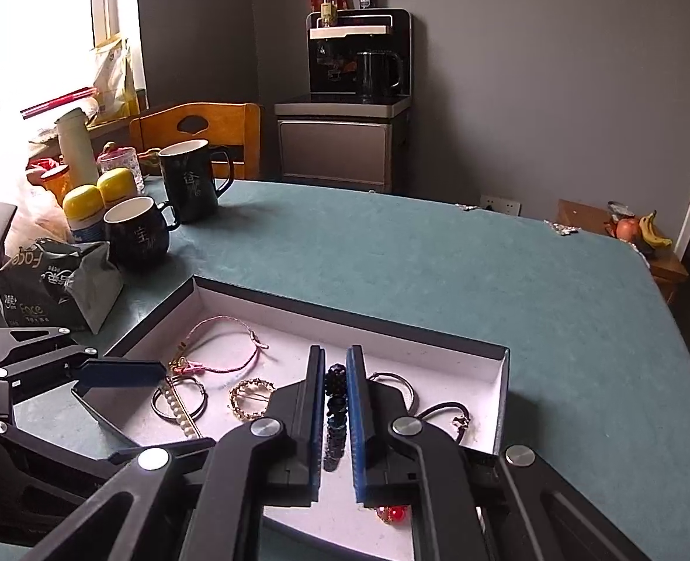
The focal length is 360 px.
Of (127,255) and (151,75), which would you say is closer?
(127,255)

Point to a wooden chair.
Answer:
(203, 134)

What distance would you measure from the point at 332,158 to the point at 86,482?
1138 millimetres

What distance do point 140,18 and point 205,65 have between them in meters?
0.362

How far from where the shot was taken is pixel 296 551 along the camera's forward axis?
0.169 metres

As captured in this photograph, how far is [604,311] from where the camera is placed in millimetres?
332

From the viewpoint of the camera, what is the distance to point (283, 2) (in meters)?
1.166

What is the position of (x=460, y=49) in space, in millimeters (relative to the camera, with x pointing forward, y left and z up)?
(1076, -433, 844)

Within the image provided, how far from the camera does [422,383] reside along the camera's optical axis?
273 millimetres

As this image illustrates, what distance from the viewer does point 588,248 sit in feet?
1.455

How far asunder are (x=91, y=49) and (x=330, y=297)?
3.543 feet

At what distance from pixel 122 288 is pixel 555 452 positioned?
482 millimetres

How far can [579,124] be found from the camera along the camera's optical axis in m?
1.045

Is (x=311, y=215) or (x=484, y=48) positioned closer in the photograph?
(x=311, y=215)

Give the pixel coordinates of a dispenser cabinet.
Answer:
(343, 134)

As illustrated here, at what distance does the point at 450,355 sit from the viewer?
270 mm

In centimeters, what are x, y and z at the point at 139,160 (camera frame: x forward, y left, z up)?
(68.7, 46.3, 26.9)

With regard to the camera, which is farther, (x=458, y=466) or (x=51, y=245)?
(x=51, y=245)

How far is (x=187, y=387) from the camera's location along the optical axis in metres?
0.270
